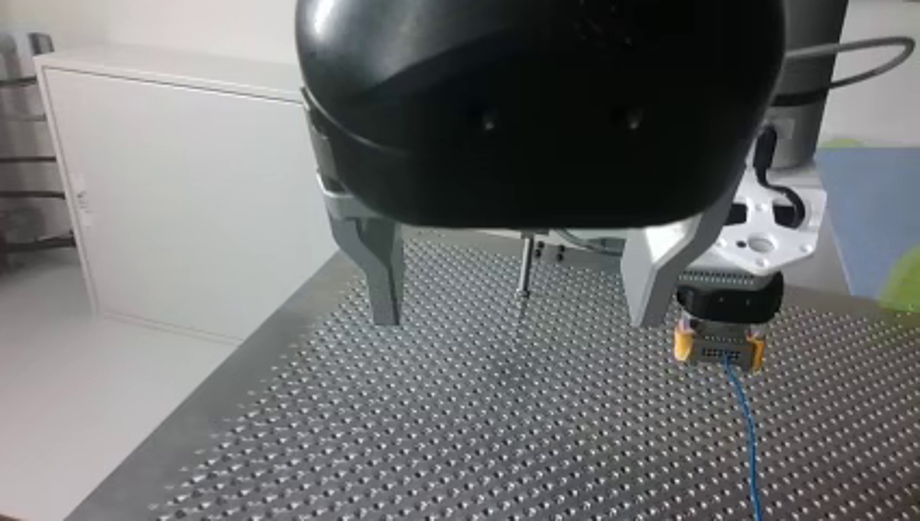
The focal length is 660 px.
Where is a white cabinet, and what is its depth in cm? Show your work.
Position in the image: (185, 205)
Edges: (162, 48), (224, 341)
Size in pixels = √((224 - 162)² + (341 - 48)²) = 299 px
Actual size ≈ 76.8 cm
Depth = focal length × actual size / size in pixels = 660 × 76.8 / 299 = 169.5 cm
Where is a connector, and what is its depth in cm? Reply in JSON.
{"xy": [719, 346], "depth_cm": 51.0}
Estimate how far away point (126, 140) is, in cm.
159.1
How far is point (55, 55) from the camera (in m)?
1.56
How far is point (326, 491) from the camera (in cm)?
50.5
